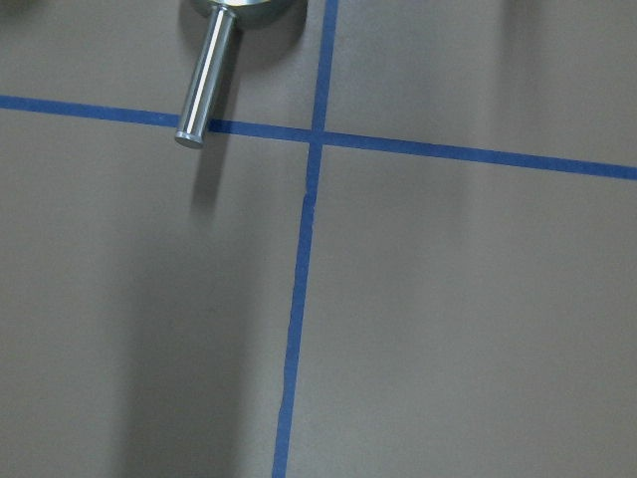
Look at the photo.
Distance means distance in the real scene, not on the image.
Question: Can you measure the point at [547, 226] to the point at [346, 187]?
Answer: 152 millimetres

Question: Quick sanity check: the point at [200, 138] more than 130 millimetres out from the camera? Return a boolean.
Answer: true

Question: Can you measure the point at [191, 220] to the point at [244, 225]?
Answer: 39 millimetres

